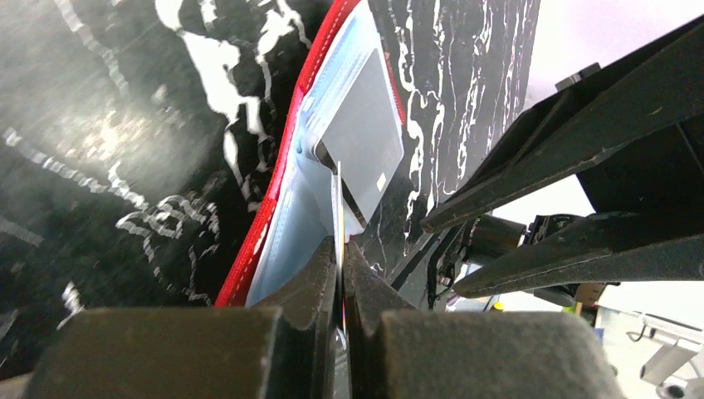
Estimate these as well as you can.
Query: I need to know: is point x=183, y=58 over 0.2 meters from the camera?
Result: no
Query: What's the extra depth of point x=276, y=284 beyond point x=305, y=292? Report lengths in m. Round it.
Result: approx. 0.04 meters
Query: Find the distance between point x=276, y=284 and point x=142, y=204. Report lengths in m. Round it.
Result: approx. 0.05 meters
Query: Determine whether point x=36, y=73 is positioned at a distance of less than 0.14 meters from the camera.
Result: yes
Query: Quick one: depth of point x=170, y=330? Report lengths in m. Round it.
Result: approx. 0.03 meters
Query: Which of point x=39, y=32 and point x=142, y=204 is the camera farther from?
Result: point x=142, y=204
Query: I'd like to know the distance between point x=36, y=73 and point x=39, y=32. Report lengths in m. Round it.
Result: approx. 0.01 meters
